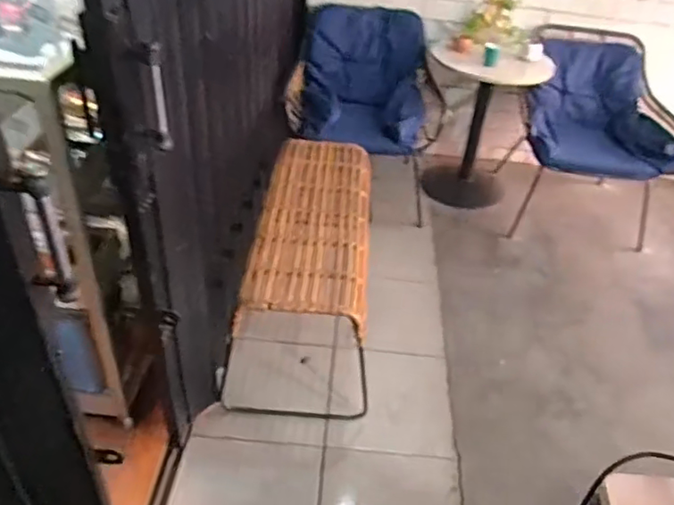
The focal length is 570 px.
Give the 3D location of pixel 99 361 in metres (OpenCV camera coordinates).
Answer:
(-0.557, 0.257, 1.352)

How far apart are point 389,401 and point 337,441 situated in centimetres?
20.8

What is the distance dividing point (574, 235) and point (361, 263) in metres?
1.088

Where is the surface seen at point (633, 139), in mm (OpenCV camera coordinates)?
(1176, -448, 2219)

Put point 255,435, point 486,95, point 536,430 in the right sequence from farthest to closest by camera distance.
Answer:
point 486,95 → point 536,430 → point 255,435

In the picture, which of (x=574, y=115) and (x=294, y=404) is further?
(x=574, y=115)

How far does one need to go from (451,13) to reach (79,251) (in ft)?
5.627

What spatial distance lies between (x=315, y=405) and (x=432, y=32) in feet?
5.026

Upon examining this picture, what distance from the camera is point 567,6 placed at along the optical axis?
2.250 m

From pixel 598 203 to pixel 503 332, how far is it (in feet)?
2.475

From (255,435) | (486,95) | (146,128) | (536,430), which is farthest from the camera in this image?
(486,95)

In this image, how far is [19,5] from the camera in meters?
2.408

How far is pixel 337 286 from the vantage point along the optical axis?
1.512 metres

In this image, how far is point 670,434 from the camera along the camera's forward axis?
158.6 centimetres

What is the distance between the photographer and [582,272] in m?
2.036

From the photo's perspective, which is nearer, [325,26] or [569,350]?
[569,350]

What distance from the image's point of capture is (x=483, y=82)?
7.271 ft

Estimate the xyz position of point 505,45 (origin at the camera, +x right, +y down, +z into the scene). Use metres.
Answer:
(0.675, -0.826, 2.252)

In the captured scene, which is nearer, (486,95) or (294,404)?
(294,404)

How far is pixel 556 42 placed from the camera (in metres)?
2.282

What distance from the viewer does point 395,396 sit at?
171.7 cm

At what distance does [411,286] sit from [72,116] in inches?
50.37

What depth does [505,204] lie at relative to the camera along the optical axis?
2.390 m
